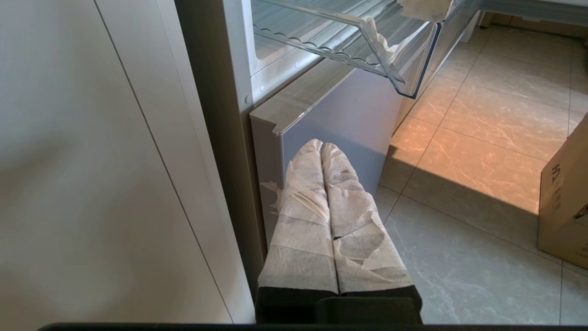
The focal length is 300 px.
What is the depth value of the tiled floor at pixel [468, 230]? In m, please.
Roughly 1.17 meters.

If I'm looking through this camera, how far away is the cardboard box at pixel [567, 202]? In m, please.
Approximately 1.03 meters.

Does the gap between the lens and the spot at [129, 41] exceed 0.1 meters? Reply YES or NO.
YES

Tell me which of the spot at [392, 175] and the spot at [549, 34] is more distant from the lens.
The spot at [549, 34] is further.

Which one's further back, the spot at [558, 162] or the spot at [48, 159]?
That's the spot at [558, 162].

